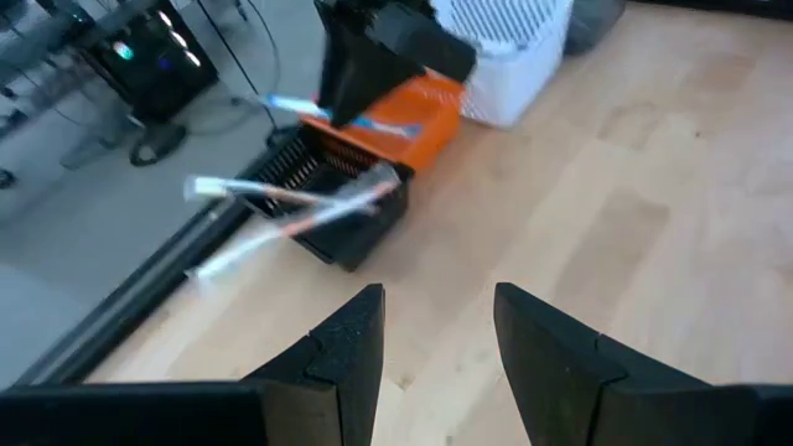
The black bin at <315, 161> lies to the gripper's left.
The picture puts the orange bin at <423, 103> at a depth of 44.9 centimetres.
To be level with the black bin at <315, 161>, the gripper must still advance 34.9 centimetres.
